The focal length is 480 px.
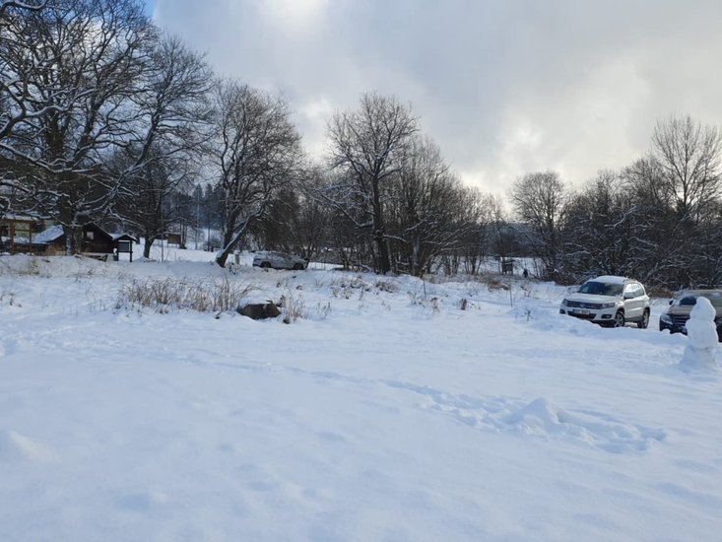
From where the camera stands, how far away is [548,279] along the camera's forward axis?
49331mm

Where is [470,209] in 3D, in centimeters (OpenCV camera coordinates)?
(1166, -664, 5335)

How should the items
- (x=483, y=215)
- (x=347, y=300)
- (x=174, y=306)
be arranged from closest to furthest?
(x=174, y=306), (x=347, y=300), (x=483, y=215)

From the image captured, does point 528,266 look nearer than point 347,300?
No

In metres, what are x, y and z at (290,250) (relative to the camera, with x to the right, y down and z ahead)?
(-7.05, -2.00, 47.40)

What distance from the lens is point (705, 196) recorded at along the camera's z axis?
4186 cm

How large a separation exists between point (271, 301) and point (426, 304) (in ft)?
22.4

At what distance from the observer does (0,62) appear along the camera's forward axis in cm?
1849

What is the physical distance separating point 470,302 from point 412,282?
9250 mm

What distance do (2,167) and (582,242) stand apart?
4097 cm

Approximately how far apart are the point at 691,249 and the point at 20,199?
45394 mm

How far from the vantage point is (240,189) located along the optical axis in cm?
3091

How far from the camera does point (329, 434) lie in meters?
4.20

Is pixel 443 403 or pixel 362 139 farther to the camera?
pixel 362 139

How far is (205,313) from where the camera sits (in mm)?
11638

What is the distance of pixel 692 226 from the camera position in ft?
135

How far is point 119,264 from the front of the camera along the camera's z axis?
81.0 feet

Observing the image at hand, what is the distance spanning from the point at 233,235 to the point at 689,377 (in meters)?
27.8

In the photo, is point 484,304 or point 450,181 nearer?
point 484,304

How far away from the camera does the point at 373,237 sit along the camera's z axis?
3584 cm

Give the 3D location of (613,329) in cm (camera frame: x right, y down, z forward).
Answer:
(684, 160, 1382)

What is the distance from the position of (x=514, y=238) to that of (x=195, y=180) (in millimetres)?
48068

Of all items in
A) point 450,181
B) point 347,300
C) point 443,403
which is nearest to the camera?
point 443,403
